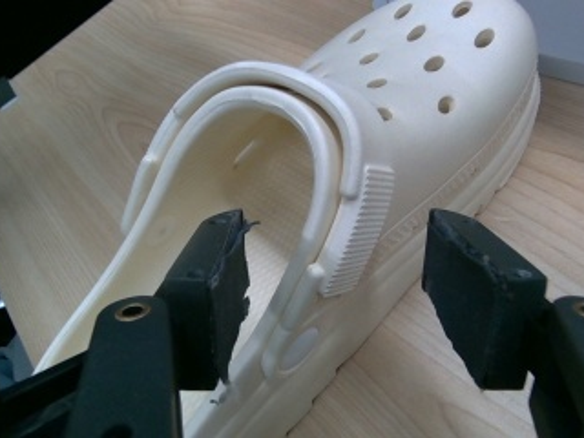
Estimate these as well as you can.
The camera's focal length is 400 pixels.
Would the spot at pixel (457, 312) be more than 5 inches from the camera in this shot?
No.

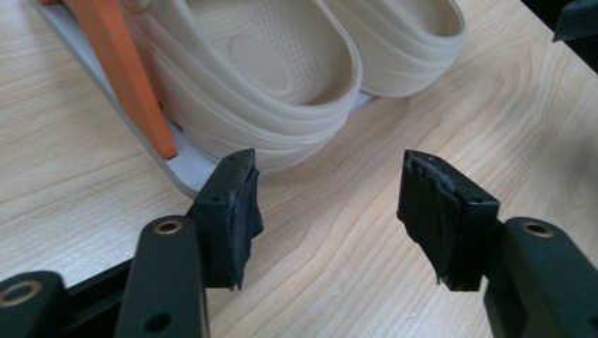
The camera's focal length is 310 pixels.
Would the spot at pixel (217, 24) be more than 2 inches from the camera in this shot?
Yes.

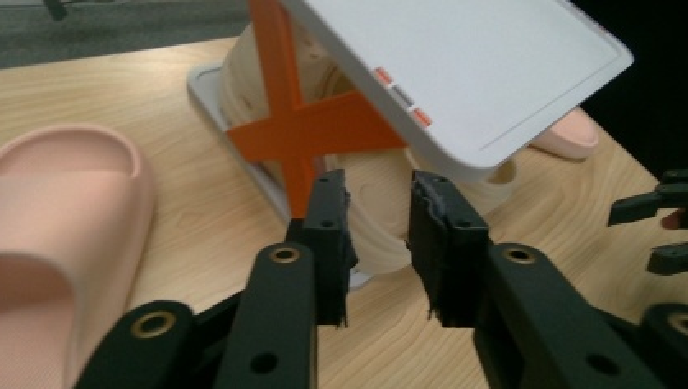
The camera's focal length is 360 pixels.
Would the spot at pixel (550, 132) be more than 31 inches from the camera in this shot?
No.

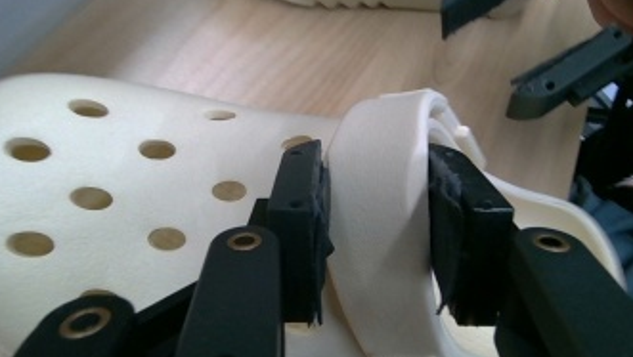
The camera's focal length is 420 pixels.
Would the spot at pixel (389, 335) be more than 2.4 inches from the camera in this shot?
Yes.

